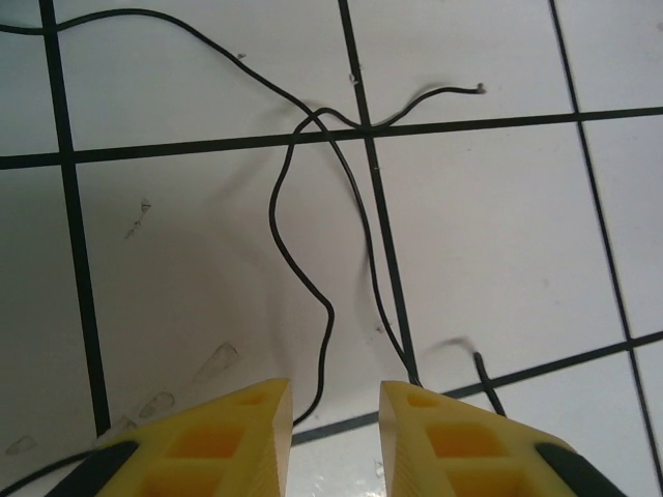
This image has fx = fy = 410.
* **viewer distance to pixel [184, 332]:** 12.8 cm
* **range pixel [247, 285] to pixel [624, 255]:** 16.0 cm
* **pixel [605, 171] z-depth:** 17.8 cm
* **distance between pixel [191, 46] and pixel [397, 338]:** 12.3 cm
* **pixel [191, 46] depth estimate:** 13.8 cm
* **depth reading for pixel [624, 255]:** 17.5 cm
